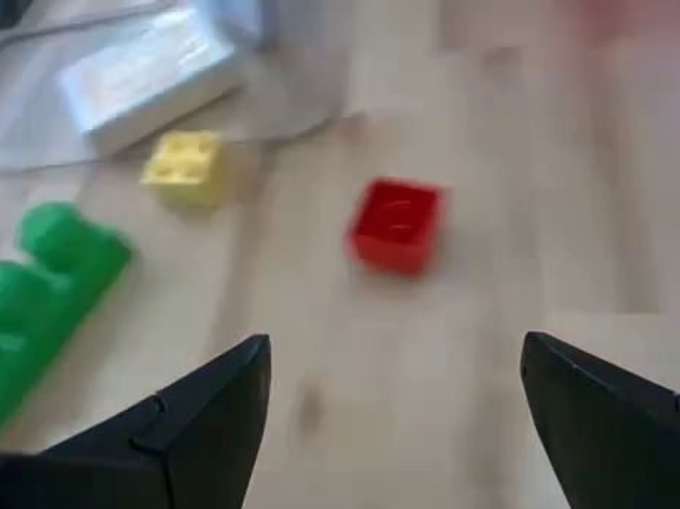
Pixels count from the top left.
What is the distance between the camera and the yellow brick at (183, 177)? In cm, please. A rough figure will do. 22
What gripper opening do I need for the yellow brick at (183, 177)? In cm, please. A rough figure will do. 3
